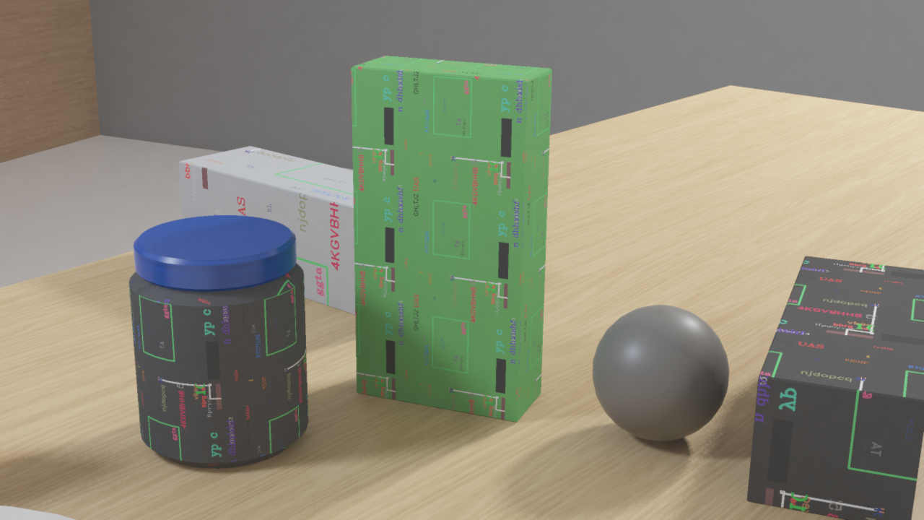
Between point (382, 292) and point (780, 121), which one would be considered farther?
point (780, 121)

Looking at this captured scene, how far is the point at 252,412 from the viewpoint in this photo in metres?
0.573

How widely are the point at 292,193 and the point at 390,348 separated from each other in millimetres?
179

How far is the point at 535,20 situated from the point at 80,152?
6.100 feet

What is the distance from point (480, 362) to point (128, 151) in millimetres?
4350

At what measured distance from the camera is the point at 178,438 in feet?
1.884

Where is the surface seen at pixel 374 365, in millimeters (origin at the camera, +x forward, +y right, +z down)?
(655, -46, 55)

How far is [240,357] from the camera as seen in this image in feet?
1.845

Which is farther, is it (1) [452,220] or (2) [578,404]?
(2) [578,404]

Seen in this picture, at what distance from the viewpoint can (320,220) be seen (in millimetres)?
776

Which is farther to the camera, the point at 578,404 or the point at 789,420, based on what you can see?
the point at 578,404

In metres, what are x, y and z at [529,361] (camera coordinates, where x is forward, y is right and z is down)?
(0.639, 0.035, 0.052)

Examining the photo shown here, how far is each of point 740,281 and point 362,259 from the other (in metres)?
0.318

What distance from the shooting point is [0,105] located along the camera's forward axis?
452.1 cm

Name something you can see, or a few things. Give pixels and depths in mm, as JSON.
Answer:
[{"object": "ball", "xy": [660, 373], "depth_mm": 579}, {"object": "jar", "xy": [219, 340], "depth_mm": 557}]

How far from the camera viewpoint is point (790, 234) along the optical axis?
952mm

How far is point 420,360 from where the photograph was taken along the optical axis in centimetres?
64.4

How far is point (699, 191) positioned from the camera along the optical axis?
1.068 metres
